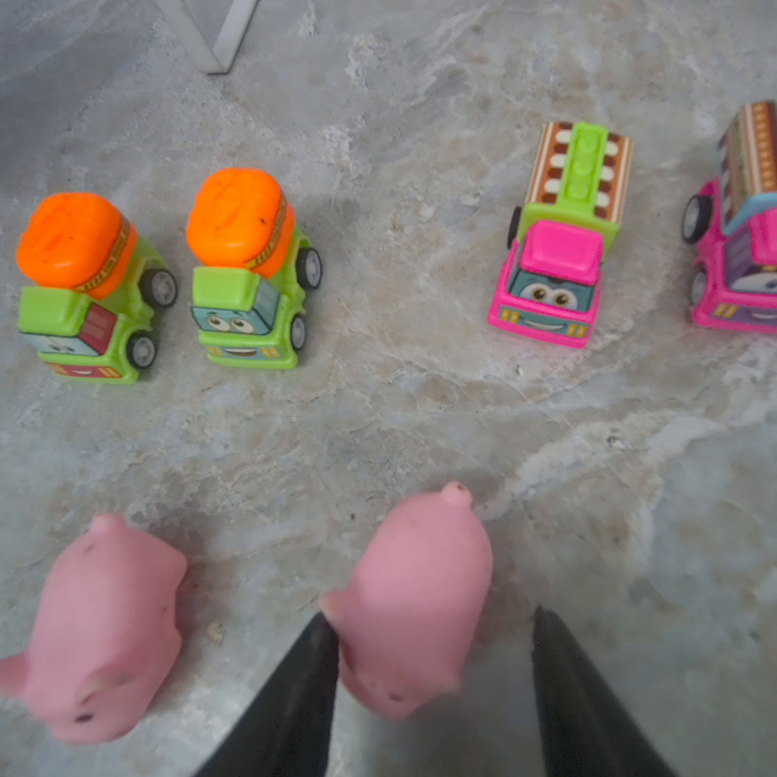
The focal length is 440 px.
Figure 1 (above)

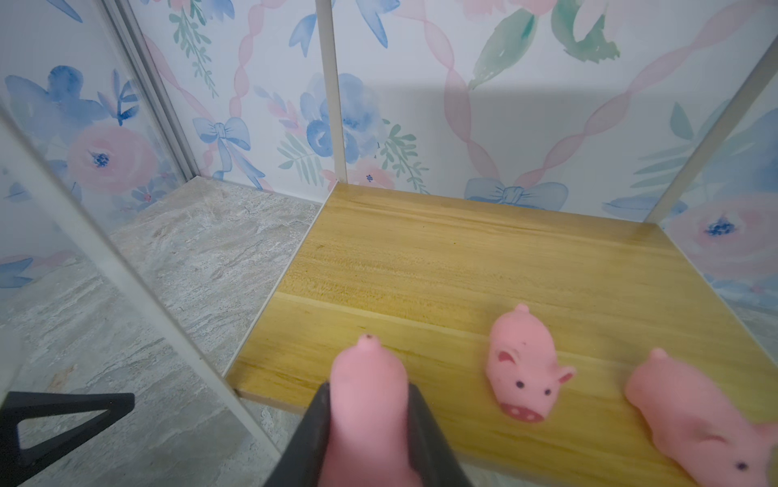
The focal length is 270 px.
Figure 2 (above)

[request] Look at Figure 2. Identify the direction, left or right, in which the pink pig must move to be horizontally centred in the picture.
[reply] Left
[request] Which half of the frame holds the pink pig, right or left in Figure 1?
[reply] Left
